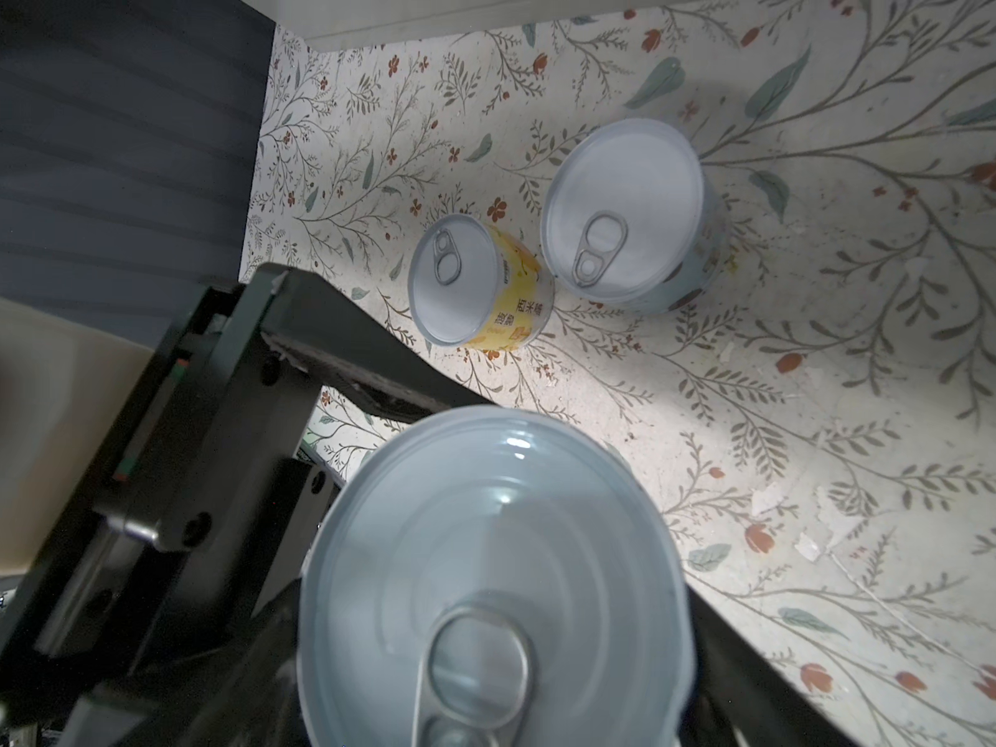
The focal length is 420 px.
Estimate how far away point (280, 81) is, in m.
0.538
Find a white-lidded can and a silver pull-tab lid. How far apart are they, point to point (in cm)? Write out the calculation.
White-lidded can: at (632, 224), depth ≈ 18.4 cm
Silver pull-tab lid: at (475, 667), depth ≈ 7.8 cm
Offset across the image ≈ 12.9 cm
Depth offset = 18.4 - 7.8 = 10.6 cm
Total distance = sqrt(offset across the image^2 + depth offset^2) = sqrt(12.9^2 + 10.6^2) = 16.7 cm
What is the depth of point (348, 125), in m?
0.435
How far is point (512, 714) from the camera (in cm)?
7.6
